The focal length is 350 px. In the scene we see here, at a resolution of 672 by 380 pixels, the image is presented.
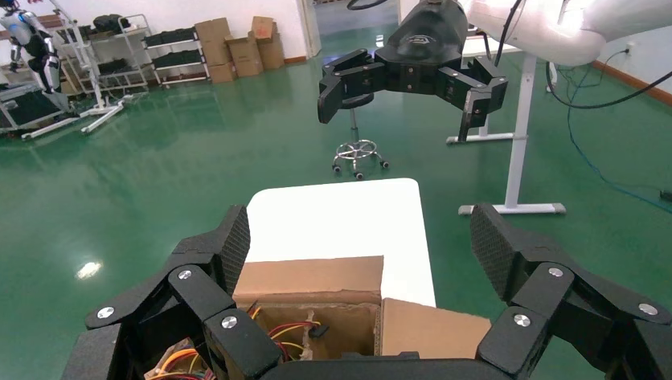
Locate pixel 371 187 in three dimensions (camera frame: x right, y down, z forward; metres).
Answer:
(0.109, -0.007, 1.079)

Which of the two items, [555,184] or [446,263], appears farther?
[555,184]

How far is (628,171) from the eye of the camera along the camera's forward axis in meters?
1.99

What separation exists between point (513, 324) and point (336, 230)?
87.6 centimetres

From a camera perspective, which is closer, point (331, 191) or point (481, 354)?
point (481, 354)

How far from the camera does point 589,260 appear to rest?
147.1 centimetres

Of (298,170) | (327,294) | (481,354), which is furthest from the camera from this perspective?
(298,170)

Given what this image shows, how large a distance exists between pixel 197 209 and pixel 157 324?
92.65 inches

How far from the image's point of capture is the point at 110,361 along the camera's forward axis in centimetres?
7.8

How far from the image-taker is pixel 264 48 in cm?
454.1

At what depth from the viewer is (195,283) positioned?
10.2 cm

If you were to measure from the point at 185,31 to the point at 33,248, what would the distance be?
3237 mm

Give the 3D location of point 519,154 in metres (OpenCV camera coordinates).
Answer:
(0.814, -0.157, 1.545)

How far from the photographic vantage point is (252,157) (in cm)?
278.4

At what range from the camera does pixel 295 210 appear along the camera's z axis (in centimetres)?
105.5

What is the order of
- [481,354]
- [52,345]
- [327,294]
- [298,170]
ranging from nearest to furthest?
[481,354], [327,294], [52,345], [298,170]

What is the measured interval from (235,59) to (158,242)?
3158 mm

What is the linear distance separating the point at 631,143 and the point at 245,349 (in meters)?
2.94

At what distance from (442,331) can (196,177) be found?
2.55 meters

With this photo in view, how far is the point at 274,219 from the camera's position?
1037 millimetres

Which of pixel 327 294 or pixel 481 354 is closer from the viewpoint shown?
pixel 481 354

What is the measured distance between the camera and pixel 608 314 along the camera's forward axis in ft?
0.31

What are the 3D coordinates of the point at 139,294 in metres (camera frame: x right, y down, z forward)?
(-0.057, 0.030, 0.100)
